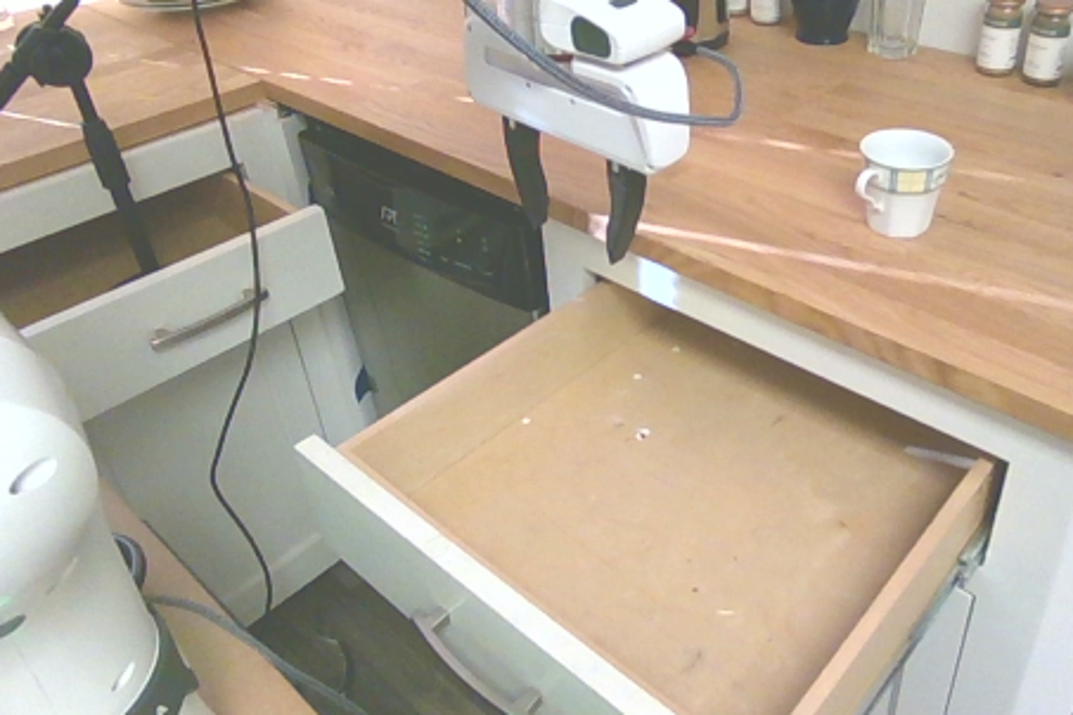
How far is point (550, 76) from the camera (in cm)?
65.5
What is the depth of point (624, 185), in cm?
66.2
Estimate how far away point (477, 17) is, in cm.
67.7
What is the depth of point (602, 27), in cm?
57.8
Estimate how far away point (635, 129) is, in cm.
61.7
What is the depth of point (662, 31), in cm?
59.3
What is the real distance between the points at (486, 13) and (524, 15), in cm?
8.8
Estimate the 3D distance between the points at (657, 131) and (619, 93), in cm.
3.9
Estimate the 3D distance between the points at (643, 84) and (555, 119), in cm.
10.3
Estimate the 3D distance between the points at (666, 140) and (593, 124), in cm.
6.0
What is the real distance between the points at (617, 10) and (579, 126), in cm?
9.6
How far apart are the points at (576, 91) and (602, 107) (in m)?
0.026
